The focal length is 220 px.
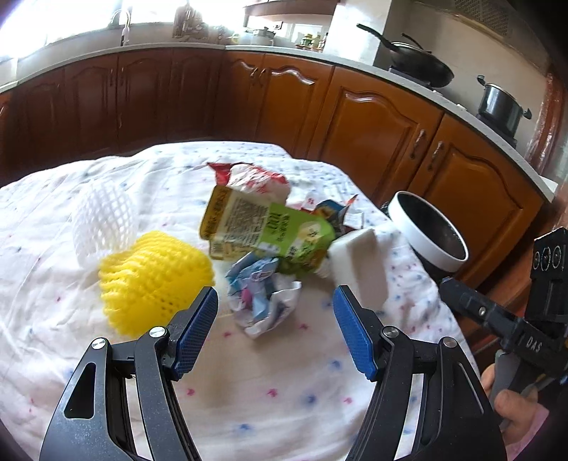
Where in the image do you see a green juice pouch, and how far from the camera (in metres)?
(269, 228), 0.197 metres

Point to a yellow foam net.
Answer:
(154, 278)

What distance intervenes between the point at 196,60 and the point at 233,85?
0.332 meters

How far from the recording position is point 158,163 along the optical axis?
1.027ft

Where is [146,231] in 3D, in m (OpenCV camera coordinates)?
(-0.144, -0.002, 0.219)

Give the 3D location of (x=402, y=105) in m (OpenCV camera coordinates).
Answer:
(0.422, -0.419, 0.539)

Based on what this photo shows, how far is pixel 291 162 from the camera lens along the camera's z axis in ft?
1.355

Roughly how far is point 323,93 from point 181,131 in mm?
1029

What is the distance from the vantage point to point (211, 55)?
1.037 meters

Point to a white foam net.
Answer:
(103, 221)

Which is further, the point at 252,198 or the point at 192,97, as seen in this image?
the point at 192,97

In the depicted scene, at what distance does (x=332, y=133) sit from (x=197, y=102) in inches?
39.63

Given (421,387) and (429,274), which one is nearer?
(421,387)

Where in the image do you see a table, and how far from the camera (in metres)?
(284, 407), 0.127 metres

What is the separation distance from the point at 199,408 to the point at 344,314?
0.125 metres

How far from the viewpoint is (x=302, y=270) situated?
0.203m

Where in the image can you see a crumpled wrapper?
(264, 292)

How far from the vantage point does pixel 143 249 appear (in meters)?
0.138

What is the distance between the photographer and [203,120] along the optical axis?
4.475 ft

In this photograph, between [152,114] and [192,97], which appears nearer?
[152,114]

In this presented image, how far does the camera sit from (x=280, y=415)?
121mm

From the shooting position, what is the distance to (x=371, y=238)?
0.190m
